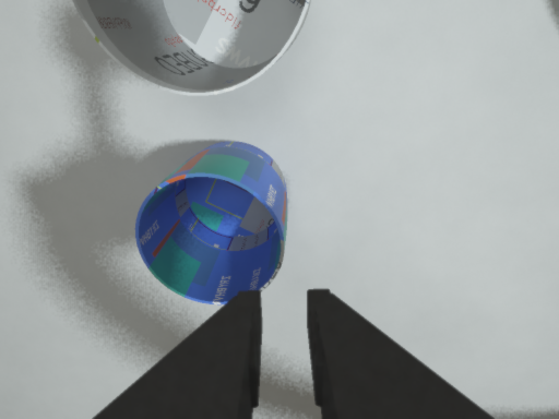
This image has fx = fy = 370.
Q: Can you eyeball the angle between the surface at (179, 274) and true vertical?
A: 1 degree
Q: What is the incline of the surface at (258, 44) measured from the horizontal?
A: 0 degrees
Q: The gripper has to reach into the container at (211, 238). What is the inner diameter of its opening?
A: 6.9 cm
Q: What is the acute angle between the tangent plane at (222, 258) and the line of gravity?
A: 3 degrees
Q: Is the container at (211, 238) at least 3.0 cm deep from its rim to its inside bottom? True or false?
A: true
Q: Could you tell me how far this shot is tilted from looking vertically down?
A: 25 degrees
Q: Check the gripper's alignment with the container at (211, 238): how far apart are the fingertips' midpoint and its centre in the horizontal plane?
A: 4.2 cm
